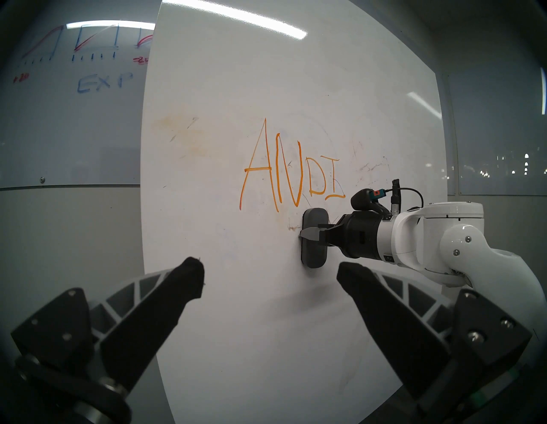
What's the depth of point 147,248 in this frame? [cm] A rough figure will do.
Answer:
29 centimetres
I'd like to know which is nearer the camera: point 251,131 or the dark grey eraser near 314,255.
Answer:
point 251,131
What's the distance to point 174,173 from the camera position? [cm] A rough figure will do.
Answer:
30 centimetres
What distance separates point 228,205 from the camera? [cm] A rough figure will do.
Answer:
35 centimetres
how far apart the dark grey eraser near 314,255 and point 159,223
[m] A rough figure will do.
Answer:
0.29 metres
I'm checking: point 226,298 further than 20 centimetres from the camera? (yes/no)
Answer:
yes
